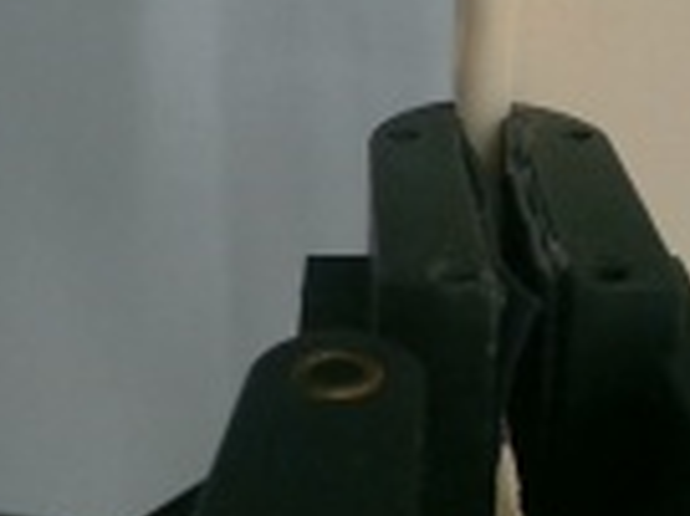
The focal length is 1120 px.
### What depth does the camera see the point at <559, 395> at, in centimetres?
about 7 cm

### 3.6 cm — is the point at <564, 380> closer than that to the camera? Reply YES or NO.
NO

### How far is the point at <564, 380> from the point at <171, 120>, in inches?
about 5 in

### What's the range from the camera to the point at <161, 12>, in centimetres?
about 19 cm

